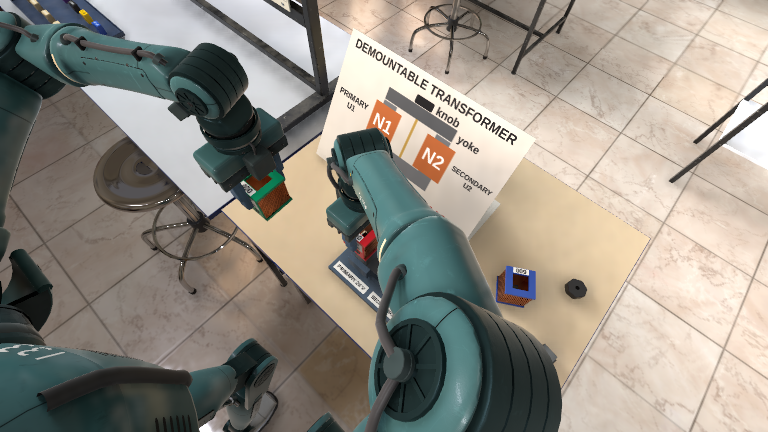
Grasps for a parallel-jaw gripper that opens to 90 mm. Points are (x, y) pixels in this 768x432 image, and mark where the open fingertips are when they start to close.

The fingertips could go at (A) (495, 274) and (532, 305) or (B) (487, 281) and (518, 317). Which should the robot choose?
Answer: A

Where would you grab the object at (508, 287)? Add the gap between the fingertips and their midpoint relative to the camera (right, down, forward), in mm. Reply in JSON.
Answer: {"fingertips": [[493, 281], [537, 289]], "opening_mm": 87, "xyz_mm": [260, 137, 712]}

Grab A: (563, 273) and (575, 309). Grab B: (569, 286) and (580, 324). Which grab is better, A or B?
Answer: A

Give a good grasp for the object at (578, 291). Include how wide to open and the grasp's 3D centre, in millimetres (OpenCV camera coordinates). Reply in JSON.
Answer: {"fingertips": [[563, 279], [583, 303]], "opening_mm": 59, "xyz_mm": [390, 155, 740]}

